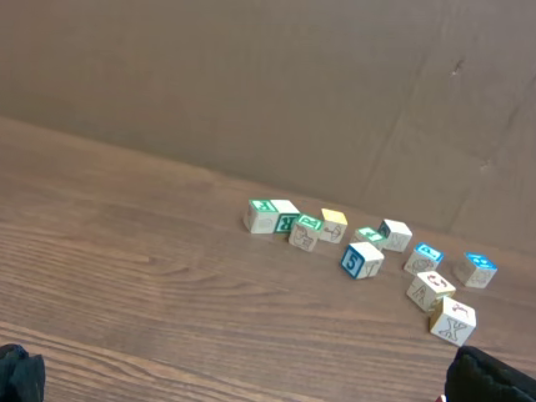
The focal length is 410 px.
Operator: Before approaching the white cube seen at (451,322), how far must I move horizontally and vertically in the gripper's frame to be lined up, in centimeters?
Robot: Right: 21.4 centimeters; down: 18.2 centimeters
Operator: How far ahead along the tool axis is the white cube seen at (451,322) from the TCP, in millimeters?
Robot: 237 millimeters
